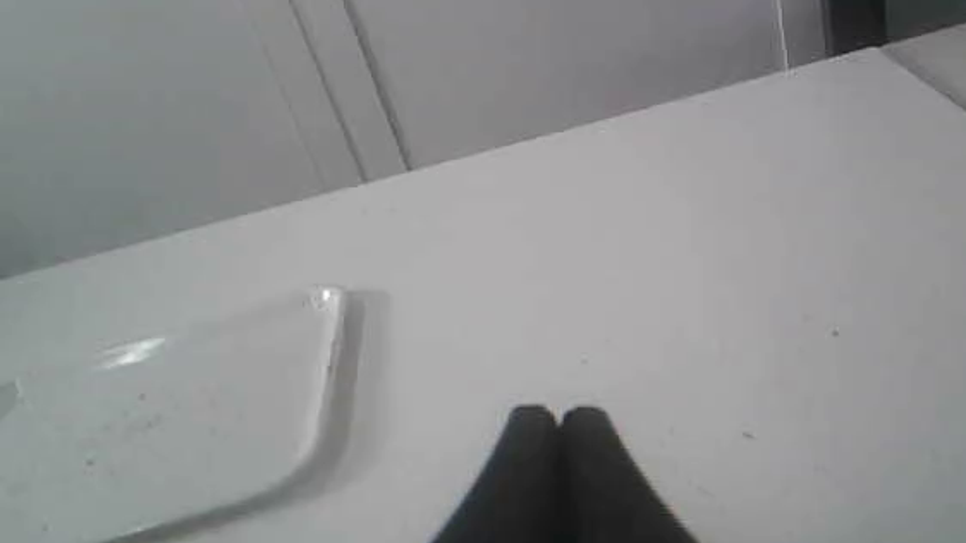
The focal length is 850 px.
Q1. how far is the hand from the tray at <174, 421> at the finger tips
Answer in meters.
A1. 0.418 m

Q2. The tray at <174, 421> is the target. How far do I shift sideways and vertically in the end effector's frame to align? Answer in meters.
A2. 0.205 m left; 0.187 m down

